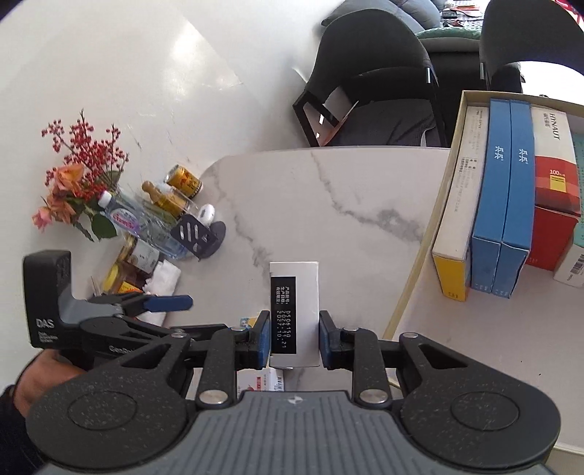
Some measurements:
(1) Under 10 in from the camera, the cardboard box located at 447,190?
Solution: Yep.
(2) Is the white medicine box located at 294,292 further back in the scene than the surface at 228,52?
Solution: Nope.
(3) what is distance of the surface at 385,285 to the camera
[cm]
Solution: Around 31 cm.
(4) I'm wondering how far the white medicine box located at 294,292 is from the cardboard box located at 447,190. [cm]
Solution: Around 16 cm.
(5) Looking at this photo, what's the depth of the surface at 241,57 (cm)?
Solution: Around 73 cm.
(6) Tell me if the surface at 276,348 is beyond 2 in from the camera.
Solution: Yep.
